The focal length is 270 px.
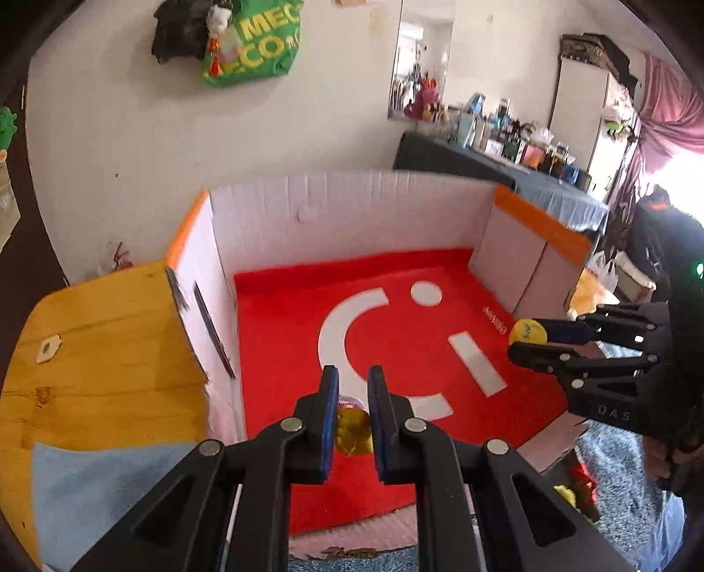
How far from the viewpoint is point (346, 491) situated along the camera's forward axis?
0.421 ft

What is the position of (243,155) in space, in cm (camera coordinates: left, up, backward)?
(43.5, 58.9, -91.2)

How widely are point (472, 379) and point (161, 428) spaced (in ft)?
0.777

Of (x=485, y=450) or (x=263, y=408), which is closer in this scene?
(x=485, y=450)

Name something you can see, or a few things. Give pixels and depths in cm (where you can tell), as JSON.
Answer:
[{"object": "open cardboard box", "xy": [352, 211], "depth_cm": 24.2}, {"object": "wooden table", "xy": [110, 352]}]

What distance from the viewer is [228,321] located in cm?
19.1

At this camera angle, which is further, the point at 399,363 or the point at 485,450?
the point at 399,363

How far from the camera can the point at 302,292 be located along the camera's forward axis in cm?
24.5

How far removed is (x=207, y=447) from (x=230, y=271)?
7.07 inches

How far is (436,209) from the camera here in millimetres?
268

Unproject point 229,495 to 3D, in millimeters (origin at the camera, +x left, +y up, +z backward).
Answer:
(34, -53, -55)

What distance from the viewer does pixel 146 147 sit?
65.4 cm

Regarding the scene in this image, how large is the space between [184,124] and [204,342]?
3.377ft

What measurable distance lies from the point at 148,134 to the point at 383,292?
1047mm

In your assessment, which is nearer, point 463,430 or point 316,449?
point 316,449

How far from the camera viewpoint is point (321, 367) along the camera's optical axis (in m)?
0.191

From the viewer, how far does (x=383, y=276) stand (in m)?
0.268

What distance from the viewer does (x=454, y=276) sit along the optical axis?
278 mm
